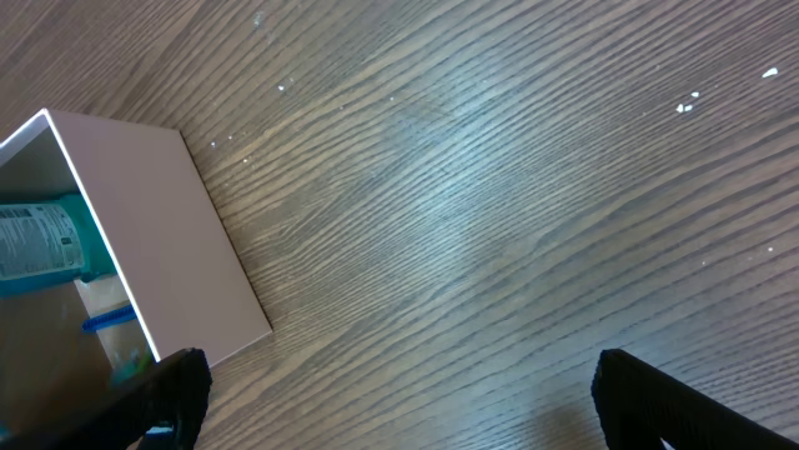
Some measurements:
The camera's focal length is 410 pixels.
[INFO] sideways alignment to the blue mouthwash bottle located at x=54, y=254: Left: 26.0cm.
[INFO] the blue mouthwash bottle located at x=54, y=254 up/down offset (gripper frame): Down: 7.6cm.
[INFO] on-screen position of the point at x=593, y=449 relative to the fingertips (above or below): Below.
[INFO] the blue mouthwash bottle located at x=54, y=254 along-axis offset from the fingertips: 19.3cm.
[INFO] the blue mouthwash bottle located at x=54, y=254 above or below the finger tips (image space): Above.
